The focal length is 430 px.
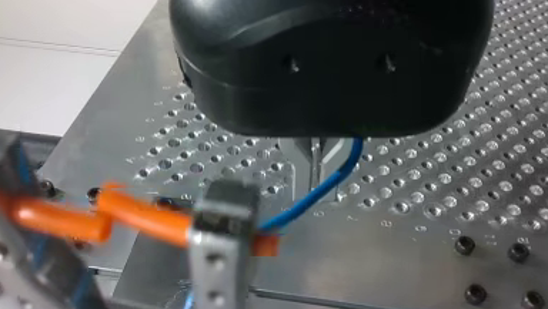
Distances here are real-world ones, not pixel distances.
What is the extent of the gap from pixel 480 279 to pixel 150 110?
0.783ft

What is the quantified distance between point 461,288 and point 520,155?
0.13m

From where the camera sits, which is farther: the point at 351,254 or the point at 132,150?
the point at 132,150

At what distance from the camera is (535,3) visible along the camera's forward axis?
19.31 inches

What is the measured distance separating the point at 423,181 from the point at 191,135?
0.16 m

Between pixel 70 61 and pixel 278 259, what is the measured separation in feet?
5.12

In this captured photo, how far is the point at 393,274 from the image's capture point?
0.23 m

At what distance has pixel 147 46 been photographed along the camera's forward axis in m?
0.38

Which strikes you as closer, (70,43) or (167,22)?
(167,22)

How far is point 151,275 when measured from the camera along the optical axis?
0.22 meters

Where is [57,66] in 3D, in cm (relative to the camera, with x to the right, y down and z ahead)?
(-75.3, -30.8, 153.7)

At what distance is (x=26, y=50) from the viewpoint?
1586 mm

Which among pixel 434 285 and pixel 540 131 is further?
pixel 540 131

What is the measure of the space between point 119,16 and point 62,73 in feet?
0.91

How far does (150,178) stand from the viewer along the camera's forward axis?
26.7 cm

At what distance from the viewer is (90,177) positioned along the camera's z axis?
0.872ft

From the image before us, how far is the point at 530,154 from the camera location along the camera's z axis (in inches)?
12.06

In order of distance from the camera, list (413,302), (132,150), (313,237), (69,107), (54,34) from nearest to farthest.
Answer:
1. (413,302)
2. (313,237)
3. (132,150)
4. (69,107)
5. (54,34)

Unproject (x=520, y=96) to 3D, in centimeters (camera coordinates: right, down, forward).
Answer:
(20.3, -4.8, 35.7)

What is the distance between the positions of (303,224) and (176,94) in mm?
149

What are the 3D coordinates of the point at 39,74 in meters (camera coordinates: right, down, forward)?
(-0.795, -0.270, 1.494)

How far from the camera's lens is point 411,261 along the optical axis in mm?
237

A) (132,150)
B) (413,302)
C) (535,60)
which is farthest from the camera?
(535,60)
